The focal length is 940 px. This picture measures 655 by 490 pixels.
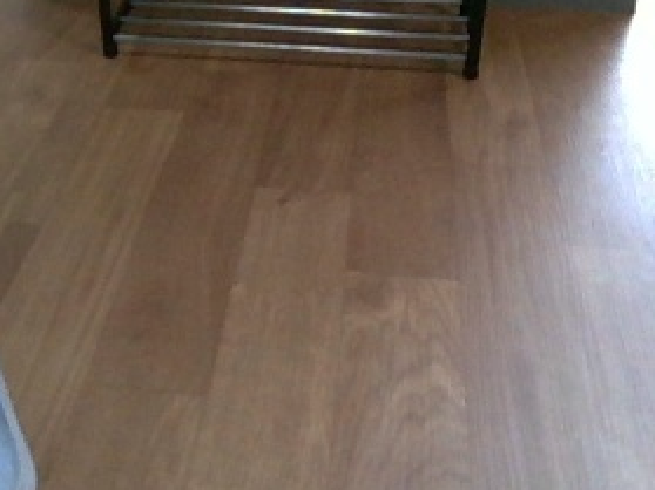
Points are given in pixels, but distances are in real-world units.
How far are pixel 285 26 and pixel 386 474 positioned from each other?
2.749 ft

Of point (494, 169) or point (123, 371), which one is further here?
point (494, 169)

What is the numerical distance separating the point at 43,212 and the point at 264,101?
14.01 inches

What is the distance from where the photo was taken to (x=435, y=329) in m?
0.887

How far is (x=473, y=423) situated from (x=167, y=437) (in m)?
0.251

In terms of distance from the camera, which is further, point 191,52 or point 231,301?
point 191,52

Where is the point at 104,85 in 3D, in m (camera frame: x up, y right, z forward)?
(0.218, -0.304, 1.245)

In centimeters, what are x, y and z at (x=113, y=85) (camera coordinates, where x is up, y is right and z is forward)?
(21.8, -29.2, 124.6)

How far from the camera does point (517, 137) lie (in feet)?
3.866

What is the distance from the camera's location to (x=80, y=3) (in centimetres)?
146.5

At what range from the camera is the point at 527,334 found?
0.885m

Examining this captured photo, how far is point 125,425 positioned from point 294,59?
0.709 meters

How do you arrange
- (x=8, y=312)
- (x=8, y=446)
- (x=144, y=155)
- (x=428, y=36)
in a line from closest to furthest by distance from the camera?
(x=8, y=446) → (x=8, y=312) → (x=144, y=155) → (x=428, y=36)

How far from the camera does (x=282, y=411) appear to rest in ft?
2.610

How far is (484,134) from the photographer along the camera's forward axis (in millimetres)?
1181

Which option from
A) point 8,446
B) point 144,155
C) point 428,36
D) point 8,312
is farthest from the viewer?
point 428,36

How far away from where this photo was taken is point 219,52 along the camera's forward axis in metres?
1.344

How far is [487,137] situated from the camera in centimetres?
117.6

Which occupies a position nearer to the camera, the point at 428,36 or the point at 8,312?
the point at 8,312

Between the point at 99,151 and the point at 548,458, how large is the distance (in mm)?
626

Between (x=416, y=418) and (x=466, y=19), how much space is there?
30.72 inches

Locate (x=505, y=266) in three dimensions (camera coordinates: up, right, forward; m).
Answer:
(-0.020, 0.178, 0.965)

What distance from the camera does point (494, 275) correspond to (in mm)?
954
